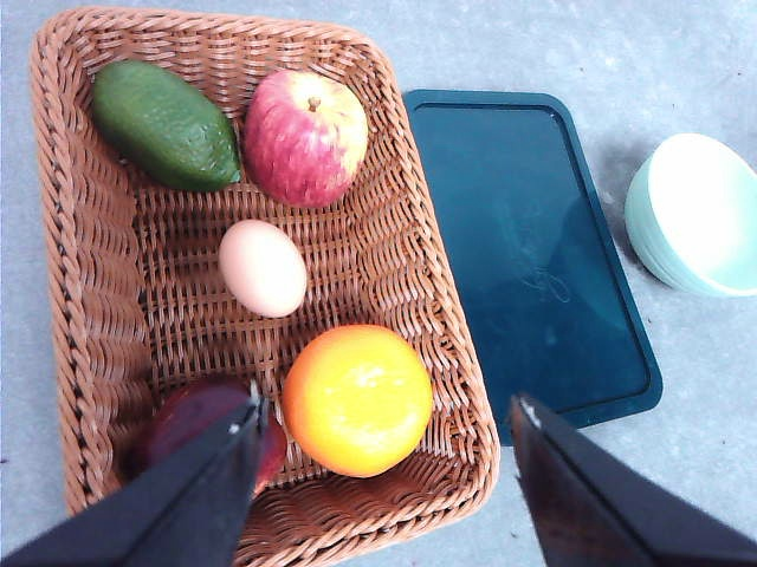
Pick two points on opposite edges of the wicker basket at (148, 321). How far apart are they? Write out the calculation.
Actual size ≈ 19.6 cm
Edge pixels: (52, 299), (448, 265)
Size in pixels = √((448 - 52)² + (299 - 265)²) = 397 px
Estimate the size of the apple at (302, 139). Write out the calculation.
Actual size ≈ 7.6 cm
Edge pixels: (282, 202), (324, 77)
Size in pixels = √((324 - 282)² + (202 - 77)²) = 132 px
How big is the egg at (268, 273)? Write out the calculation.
Actual size ≈ 5.7 cm
Edge pixels: (226, 232), (300, 305)
Size in pixels = √((300 - 226)² + (305 - 232)²) = 104 px
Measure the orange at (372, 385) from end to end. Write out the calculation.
Actual size ≈ 7.4 cm
Edge pixels: (306, 452), (411, 346)
Size in pixels = √((411 - 306)² + (452 - 346)²) = 149 px
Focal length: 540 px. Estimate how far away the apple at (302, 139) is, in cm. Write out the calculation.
Distance = focal length × actual size / size in pixels = 540 × 7.6 / 132 = 31.1 cm
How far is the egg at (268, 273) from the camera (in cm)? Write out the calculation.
Distance = focal length × actual size / size in pixels = 540 × 5.7 / 104 = 29.6 cm
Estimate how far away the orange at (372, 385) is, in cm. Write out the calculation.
Distance = focal length × actual size / size in pixels = 540 × 7.4 / 149 = 26.8 cm
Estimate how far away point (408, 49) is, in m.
0.440
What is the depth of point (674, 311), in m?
0.453
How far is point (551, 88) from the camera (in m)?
0.485
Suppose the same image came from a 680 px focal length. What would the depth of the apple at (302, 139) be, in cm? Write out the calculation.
Distance = focal length × actual size / size in pixels = 680 × 7.6 / 132 = 39.2 cm
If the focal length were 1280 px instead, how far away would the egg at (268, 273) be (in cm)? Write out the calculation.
Distance = focal length × actual size / size in pixels = 1280 × 5.7 / 104 = 70.2 cm
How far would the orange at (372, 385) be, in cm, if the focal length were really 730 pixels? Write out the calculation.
Distance = focal length × actual size / size in pixels = 730 × 7.4 / 149 = 36.3 cm
